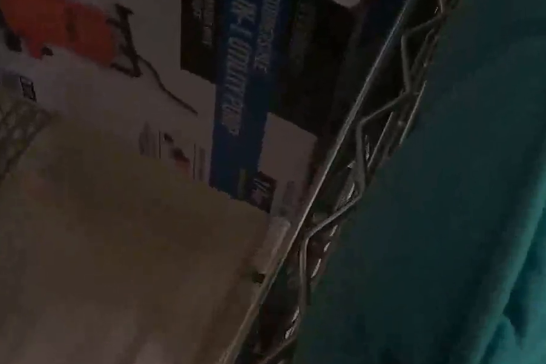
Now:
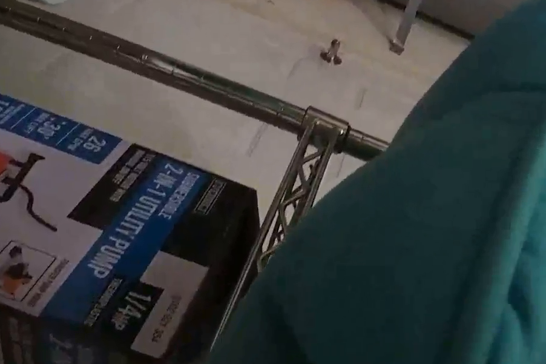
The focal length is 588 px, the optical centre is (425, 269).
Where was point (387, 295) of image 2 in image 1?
moved
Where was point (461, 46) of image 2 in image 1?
out of view
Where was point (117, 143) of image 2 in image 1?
out of view
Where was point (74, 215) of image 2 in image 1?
out of view
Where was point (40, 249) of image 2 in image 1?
out of view
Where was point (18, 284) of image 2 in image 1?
out of view
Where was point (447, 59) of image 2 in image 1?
out of view
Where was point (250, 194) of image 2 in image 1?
out of view
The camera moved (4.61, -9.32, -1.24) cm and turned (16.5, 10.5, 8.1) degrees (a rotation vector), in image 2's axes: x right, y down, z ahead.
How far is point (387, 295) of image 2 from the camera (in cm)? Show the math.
In image 1: it moved, so can't triangulate
Depth ≈ 10.7 cm
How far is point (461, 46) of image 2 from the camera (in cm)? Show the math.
In image 1: out of view, so can't triangulate
Depth ≈ 218.7 cm
